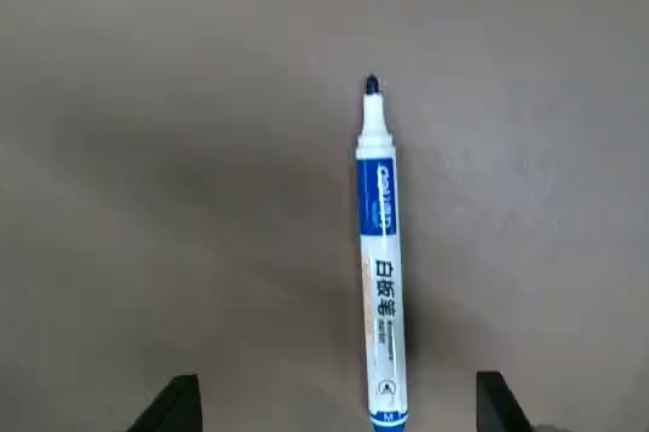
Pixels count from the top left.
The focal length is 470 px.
<question>In the wrist view, how should the gripper be shifted to sit in line with the marker @ (x=380, y=270) in centimeters?</question>
<answer>1.3 right, 3.1 up</answer>
<question>find the forward offset of the marker @ (x=380, y=270) from the fingertips along the gripper's pointing direction
Measure in centimeters.</question>
<answer>2.1</answer>
